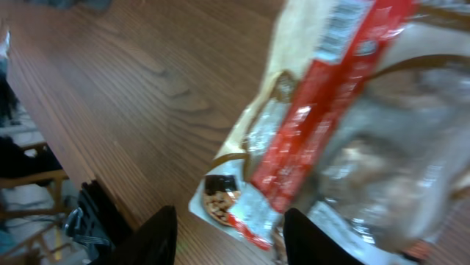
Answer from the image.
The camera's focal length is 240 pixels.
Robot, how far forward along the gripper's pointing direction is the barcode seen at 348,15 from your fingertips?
around 6.0 cm
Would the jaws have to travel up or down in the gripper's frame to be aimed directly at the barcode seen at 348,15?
up
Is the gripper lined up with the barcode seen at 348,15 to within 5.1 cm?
no
